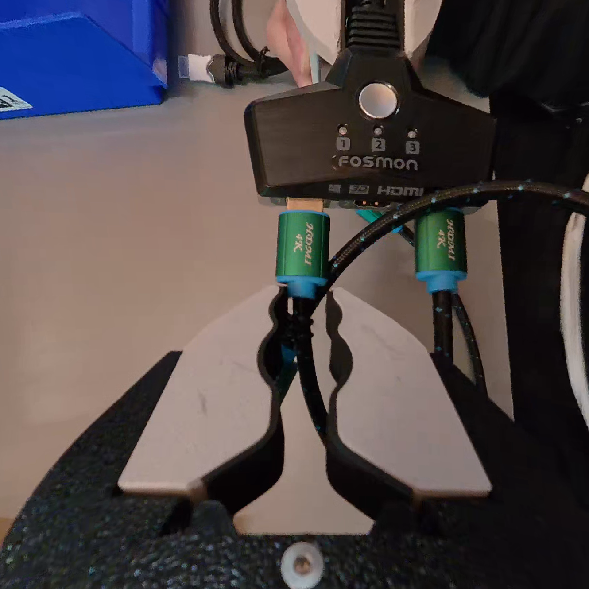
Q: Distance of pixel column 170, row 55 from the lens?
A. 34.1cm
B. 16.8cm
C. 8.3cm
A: A.
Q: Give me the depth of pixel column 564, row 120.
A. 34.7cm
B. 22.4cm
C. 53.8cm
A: A.
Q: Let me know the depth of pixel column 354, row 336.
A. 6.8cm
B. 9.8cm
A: B.
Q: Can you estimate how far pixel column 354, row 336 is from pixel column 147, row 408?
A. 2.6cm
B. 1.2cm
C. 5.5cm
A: C.
